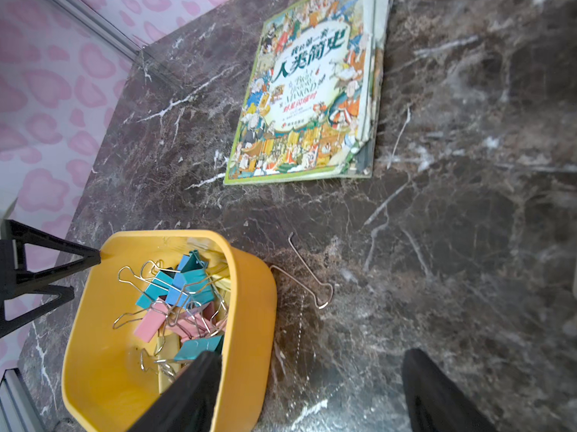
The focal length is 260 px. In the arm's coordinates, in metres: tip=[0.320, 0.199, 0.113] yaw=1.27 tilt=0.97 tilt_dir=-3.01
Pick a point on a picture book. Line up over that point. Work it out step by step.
Picture book: pixel (309, 87)
Spot straight below the gripper: (386, 351)
Error right in the image ≈ -0.053 m
Error up in the image ≈ 0.237 m
Image right, in the arm's axes = (cos(yaw), sin(yaw)) = (cos(1.27), sin(1.27)) = (0.296, 0.955)
Image up, in the arm's axes = (-sin(yaw), cos(yaw)) = (-0.955, 0.296)
Move = error right · image right + error up · image up = -0.053 · (0.296, 0.955) + 0.237 · (-0.955, 0.296) = (-0.242, 0.020) m
New position = tip + move = (0.320, 0.199) + (-0.242, 0.020) = (0.078, 0.219) m
Distance to move = √((-0.242)² + 0.020²) = 0.243 m
Lined up to begin with (within 0.02 m)? 0.243 ≥ 0.02, so no
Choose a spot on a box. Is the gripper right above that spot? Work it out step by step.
Box: pixel (253, 326)
Spot straight below the gripper: (386, 351)
Error right in the image ≈ -0.084 m
Error up in the image ≈ 0.015 m
Image right, in the arm's axes = (cos(yaw), sin(yaw)) = (cos(1.27), sin(1.27)) = (0.296, 0.955)
Image up, in the arm's axes = (-sin(yaw), cos(yaw)) = (-0.955, 0.296)
Move = error right · image right + error up · image up = -0.084 · (0.296, 0.955) + 0.015 · (-0.955, 0.296) = (-0.039, -0.076) m
New position = tip + move = (0.320, 0.199) + (-0.039, -0.076) = (0.281, 0.123) m
Distance to move = √((-0.039)² + (-0.076)²) = 0.085 m
Lined up (within 0.02 m)? 0.085 ≥ 0.02, so no
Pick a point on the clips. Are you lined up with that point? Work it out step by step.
Clips: pixel (181, 290)
Spot straight below the gripper: (386, 351)
Error right in the image ≈ -0.201 m
Error up in the image ≈ 0.047 m
Image right, in the arm's axes = (cos(yaw), sin(yaw)) = (cos(1.27), sin(1.27)) = (0.296, 0.955)
Image up, in the arm's axes = (-sin(yaw), cos(yaw)) = (-0.955, 0.296)
Move = error right · image right + error up · image up = -0.201 · (0.296, 0.955) + 0.047 · (-0.955, 0.296) = (-0.104, -0.178) m
New position = tip + move = (0.320, 0.199) + (-0.104, -0.178) = (0.216, 0.021) m
Distance to move = √((-0.104)² + (-0.178)²) = 0.206 m
Lined up (within 0.02 m)? 0.206 ≥ 0.02, so no
